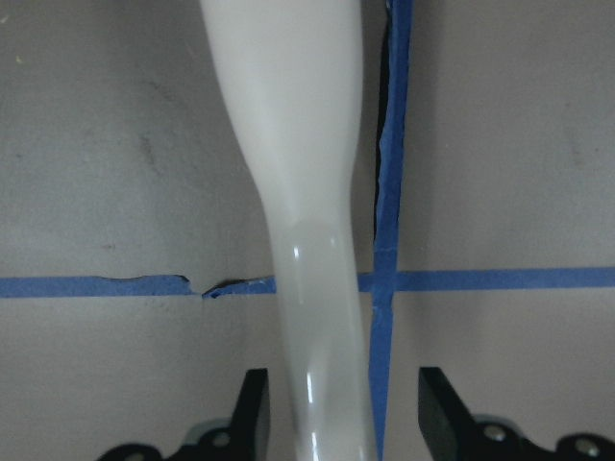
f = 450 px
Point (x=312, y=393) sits 13.0 cm from the camera.
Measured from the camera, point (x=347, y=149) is 12.2 cm away.
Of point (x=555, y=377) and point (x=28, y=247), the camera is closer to point (x=28, y=247).
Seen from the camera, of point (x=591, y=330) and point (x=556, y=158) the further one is point (x=591, y=330).
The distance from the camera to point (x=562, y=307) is 19.8 cm.
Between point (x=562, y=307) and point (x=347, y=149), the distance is 13.9 cm.
